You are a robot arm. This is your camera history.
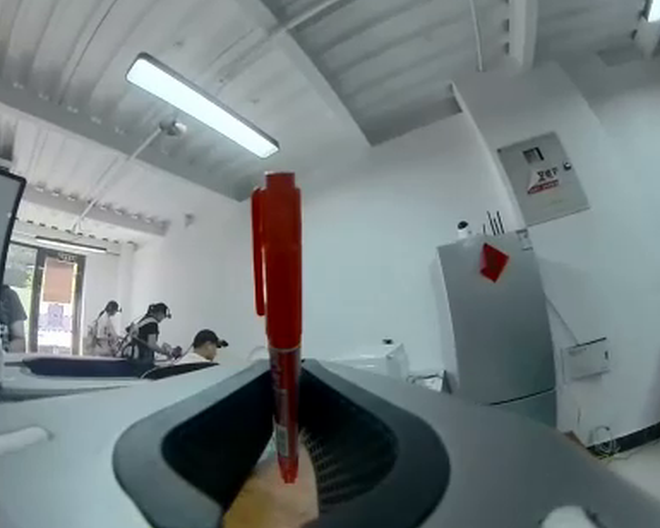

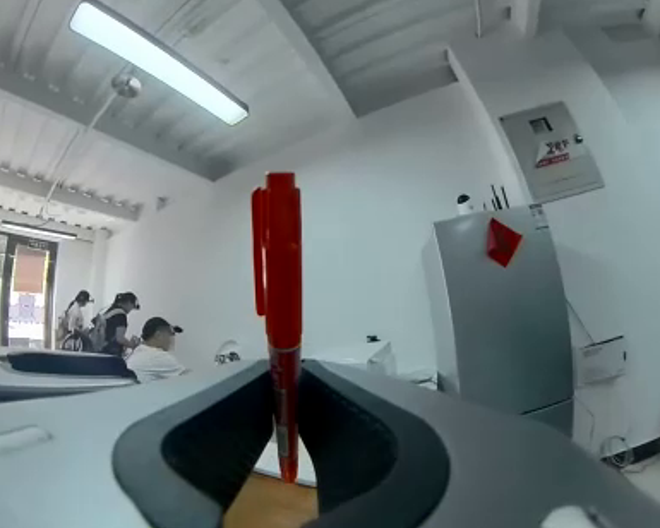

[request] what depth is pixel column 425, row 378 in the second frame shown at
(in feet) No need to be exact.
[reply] around 4 ft
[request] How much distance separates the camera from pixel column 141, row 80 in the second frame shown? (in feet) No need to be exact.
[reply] around 4 ft
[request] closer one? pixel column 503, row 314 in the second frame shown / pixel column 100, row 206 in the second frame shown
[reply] pixel column 503, row 314 in the second frame shown
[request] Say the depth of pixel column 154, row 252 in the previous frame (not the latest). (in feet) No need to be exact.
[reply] around 12 ft
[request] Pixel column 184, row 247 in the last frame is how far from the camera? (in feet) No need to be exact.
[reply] around 9 ft
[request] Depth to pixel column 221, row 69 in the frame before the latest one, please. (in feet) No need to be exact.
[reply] around 4 ft
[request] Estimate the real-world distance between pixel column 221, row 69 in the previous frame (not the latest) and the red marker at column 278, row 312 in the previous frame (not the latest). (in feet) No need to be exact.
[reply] around 6 ft
